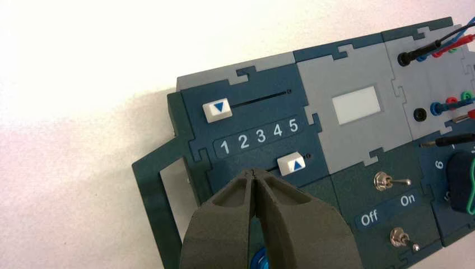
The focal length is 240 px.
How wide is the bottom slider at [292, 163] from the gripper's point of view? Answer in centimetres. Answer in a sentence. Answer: To fit around the bottom slider at [292, 163], the fingers should spread 1.4 centimetres.
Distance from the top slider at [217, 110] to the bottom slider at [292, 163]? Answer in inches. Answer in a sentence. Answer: The top slider at [217, 110] lies at a distance from the bottom slider at [292, 163] of about 2.7 inches.
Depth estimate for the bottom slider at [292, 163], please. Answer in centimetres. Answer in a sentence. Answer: The bottom slider at [292, 163] appears at a camera distance of 18.3 centimetres.
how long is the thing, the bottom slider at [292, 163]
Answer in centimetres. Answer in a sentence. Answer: A ruler laid along the bottom slider at [292, 163] would read about 2.0 centimetres.
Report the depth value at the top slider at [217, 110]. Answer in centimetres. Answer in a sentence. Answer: Along the camera's viewing axis, the top slider at [217, 110] is 17.0 centimetres out.
